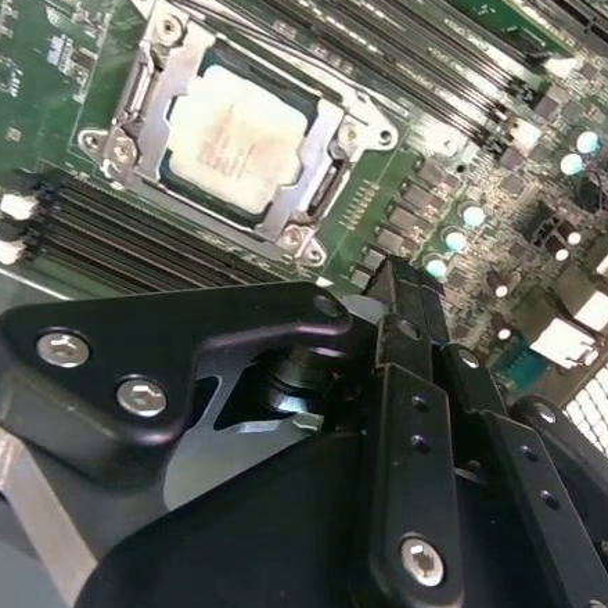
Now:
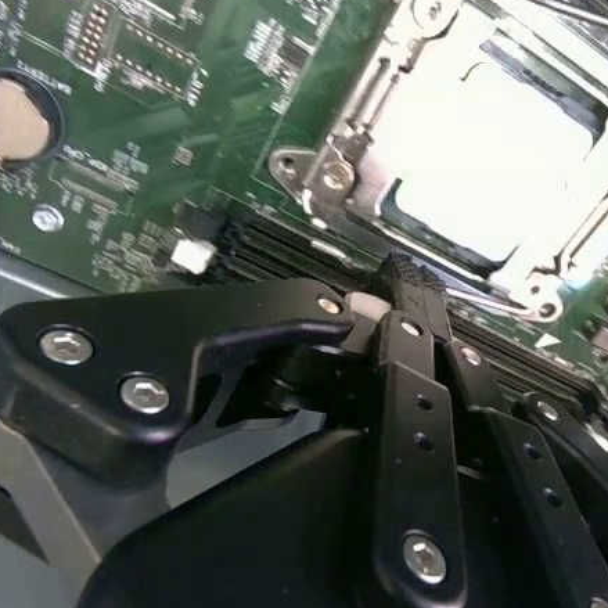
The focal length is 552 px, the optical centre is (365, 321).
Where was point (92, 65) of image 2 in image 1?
out of view
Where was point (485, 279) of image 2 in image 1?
[253, 229]
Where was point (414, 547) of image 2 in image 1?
on the gripper
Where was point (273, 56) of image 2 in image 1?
[68, 60]
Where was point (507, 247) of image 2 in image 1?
[261, 203]
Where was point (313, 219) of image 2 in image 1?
[113, 182]
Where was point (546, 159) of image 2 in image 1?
[276, 135]
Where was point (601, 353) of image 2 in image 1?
hidden
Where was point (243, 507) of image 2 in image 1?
on the gripper
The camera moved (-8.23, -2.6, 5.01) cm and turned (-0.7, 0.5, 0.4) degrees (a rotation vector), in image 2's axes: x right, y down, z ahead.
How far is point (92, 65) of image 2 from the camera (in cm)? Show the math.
Match in image 1: out of view, so can't triangulate
Depth ≈ 13.5 cm
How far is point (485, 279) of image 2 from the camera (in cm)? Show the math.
Match in image 1: (253, 229)
Lens distortion: small
Corrected for the turn = (253, 229) rotated by (0.7, -0.5, -0.4) degrees = (247, 223)
Shift in x = 247 − 485 = -238 px
Pixels from centre = 247 − 365 = -118 px
Depth = (focal length × move right − pixels from centre × move ahead) ÷ shift = (552 × (-8.23) − (-118) × 5.01) ÷ (-238) = (-4542.96 − (-591.18)) ÷ (-238) = -3951.78 ÷ (-238) = 16.6 cm
